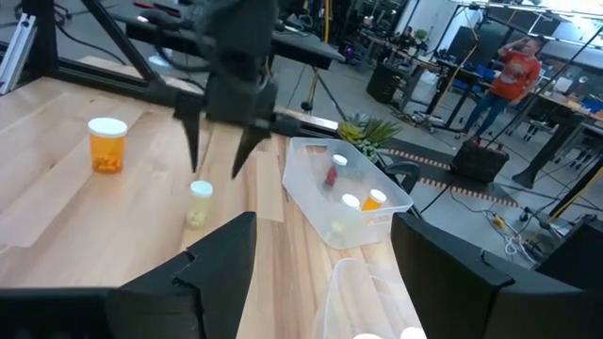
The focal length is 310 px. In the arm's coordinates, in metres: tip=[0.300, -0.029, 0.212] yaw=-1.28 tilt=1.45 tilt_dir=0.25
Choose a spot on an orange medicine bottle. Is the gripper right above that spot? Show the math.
Orange medicine bottle: at (107, 128)
Where the gripper would land: below the picture
Error right in the picture ≈ -0.227 m
Error up in the picture ≈ 0.285 m
Picture right, in the arm's axes = (cos(yaw), sin(yaw)) = (cos(-1.28), sin(-1.28)) = (0.287, -0.958)
Picture up, in the arm's axes = (-sin(yaw), cos(yaw)) = (0.958, 0.287)
Move = error right × picture right + error up × picture up = -0.227 × (0.287, -0.958) + 0.285 × (0.958, 0.287) = (0.208, 0.299) m
New position = tip + move = (0.300, -0.029) + (0.208, 0.299) = (0.508, 0.270) m
Length of the move = √(0.208² + 0.299²) = 0.364 m
Lined up (within 0.02 m)? 0.364 ≥ 0.02, so no
